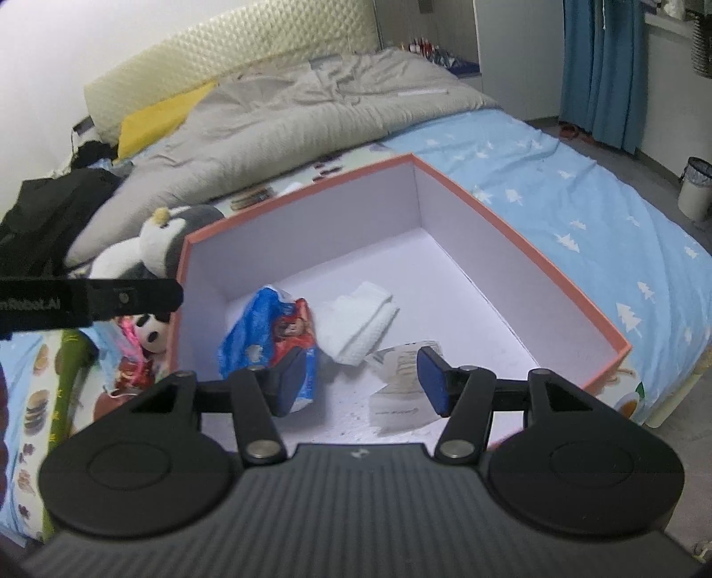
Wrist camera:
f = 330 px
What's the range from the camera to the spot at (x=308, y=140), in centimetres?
Around 65.9 centimetres.

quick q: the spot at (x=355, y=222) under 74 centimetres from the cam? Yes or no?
Yes

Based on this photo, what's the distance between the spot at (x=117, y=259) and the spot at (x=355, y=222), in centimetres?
The distance is about 37.1 centimetres.

